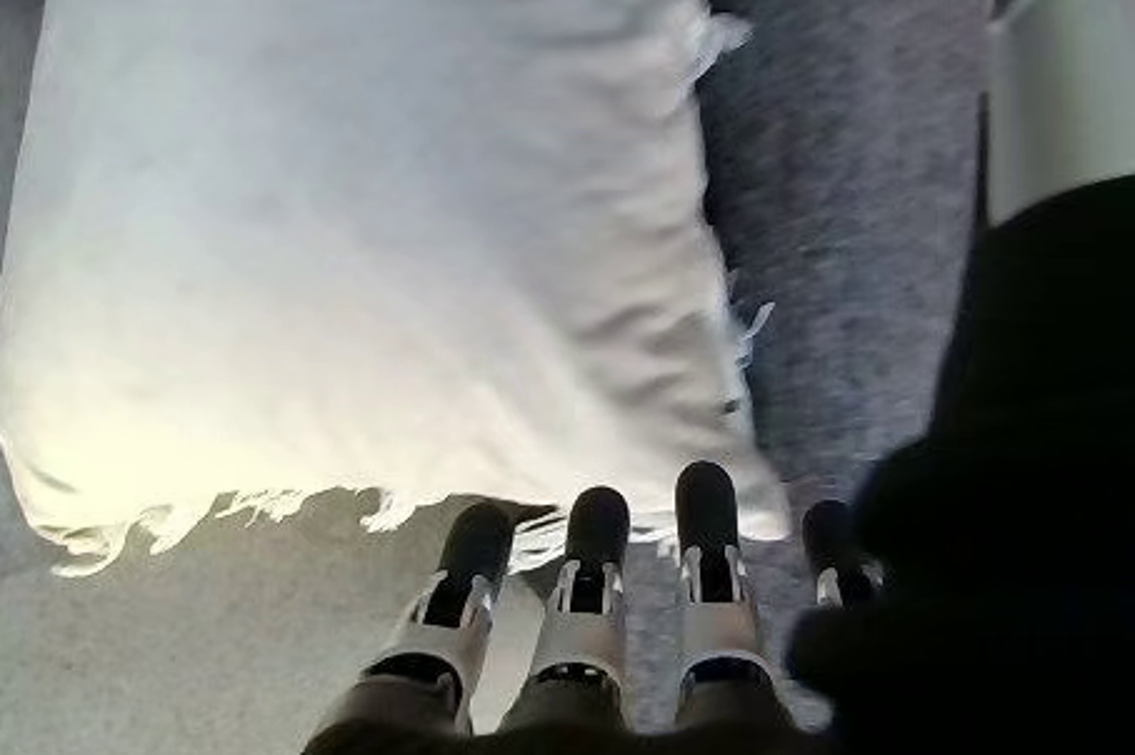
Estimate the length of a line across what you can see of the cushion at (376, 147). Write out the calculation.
True size ≈ 31.0 cm
Edges: (18, 161), (700, 135)
Apparent size = sqrt((700 - 18)^2 + (161 - 135)^2) = 682 px
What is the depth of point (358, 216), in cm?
27.8
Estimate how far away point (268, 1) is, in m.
0.303
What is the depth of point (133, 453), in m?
0.365
